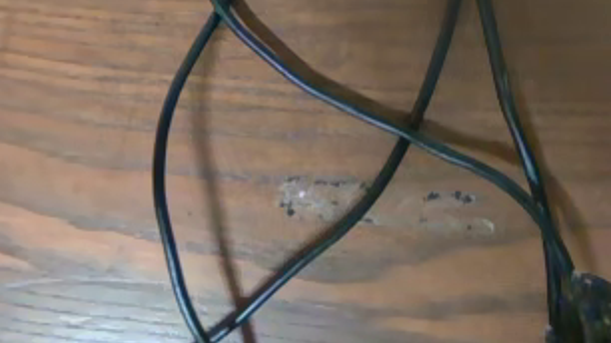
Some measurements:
Estimate how far from the lens the spot at pixel (x=146, y=58) is. Give it in centimetres.
I'd say 26.4 cm.
Estimate how far from the lens the spot at pixel (x=310, y=262) is. Give it in centimetres.
I'd say 25.9 cm.
Estimate how far from the lens the spot at pixel (x=14, y=50) is. Give it in centimetres.
I'd say 26.5 cm.
Estimate how far from the lens the spot at pixel (x=216, y=98) is. Give it in centimetres.
I'd say 26.2 cm.
